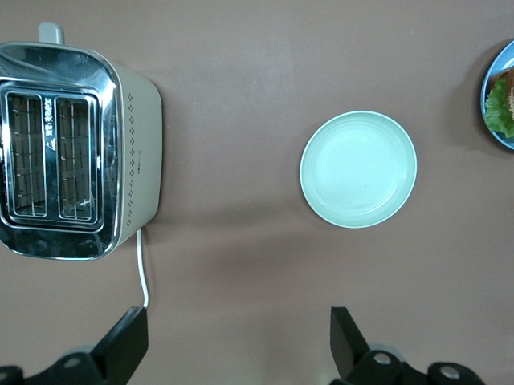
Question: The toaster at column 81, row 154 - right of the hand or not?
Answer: no

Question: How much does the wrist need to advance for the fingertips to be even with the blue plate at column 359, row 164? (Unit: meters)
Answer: 0.38 m

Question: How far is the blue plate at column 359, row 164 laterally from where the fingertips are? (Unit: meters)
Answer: 0.18 m to the right

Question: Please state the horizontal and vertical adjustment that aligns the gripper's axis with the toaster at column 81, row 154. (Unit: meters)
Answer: 0.20 m to the left and 0.09 m up

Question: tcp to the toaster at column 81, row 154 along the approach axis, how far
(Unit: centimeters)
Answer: 21 cm

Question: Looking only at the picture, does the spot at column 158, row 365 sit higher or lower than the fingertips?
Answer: lower

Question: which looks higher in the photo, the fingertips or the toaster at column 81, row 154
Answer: the toaster at column 81, row 154

